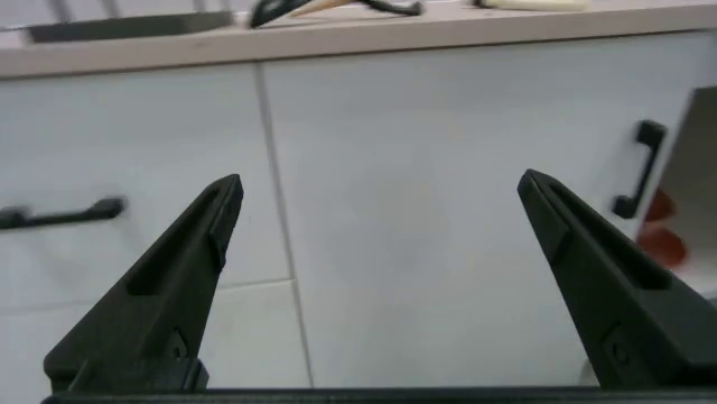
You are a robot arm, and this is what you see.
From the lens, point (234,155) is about 30 centimetres away.
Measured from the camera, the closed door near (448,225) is 36 centimetres away.
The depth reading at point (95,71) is 26 centimetres.
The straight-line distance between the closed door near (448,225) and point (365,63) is 18 centimetres.
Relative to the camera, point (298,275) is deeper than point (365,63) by 9 centimetres.
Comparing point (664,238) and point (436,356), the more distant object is point (664,238).
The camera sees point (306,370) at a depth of 43 centimetres.
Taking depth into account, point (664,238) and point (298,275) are 60 centimetres apart.
